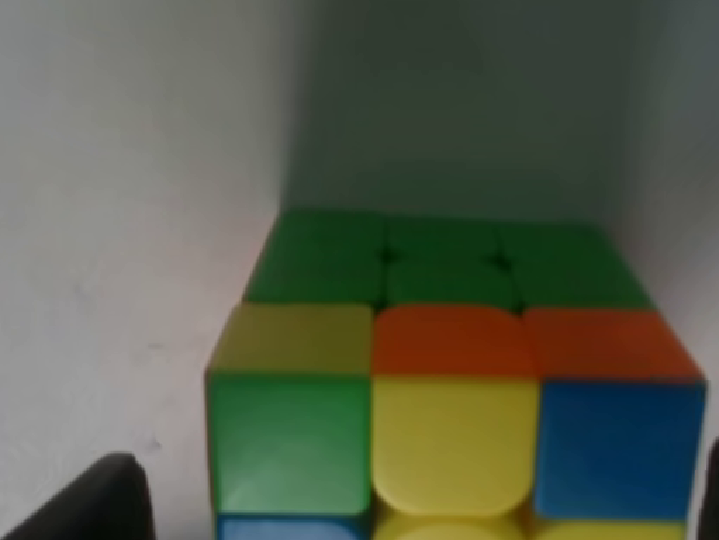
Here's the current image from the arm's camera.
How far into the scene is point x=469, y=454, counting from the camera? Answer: 10.4 cm
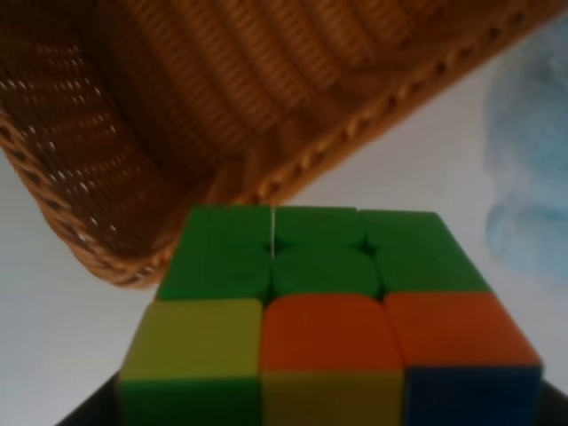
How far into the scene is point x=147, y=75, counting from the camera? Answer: 32.8 cm
